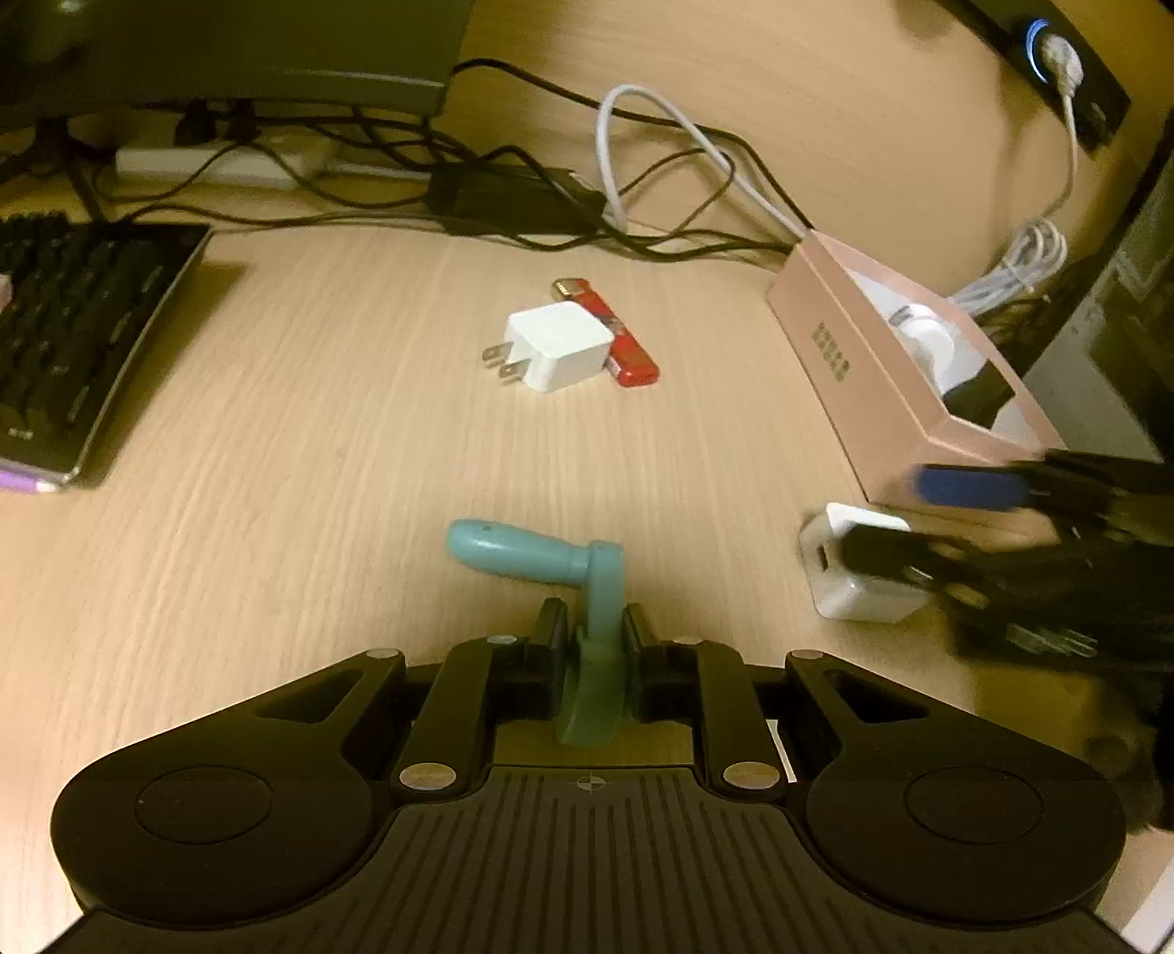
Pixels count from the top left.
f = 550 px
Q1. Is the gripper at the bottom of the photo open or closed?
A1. Closed on an object

Q2. What gripper opening do I need for the white plug charger at (562, 346) in cm? A rough figure will do. Say it as you would aloud.
A2. Five centimetres

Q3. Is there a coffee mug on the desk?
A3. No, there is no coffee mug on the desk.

Q4. what is distance between the teal crank handle at (536, 551) and the white plug charger at (562, 346)
I need it in cm. A rough figure will do. Say it as you would aloud.
A4. Eleven centimetres

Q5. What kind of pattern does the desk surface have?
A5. The desk has a light wood-grain pattern.

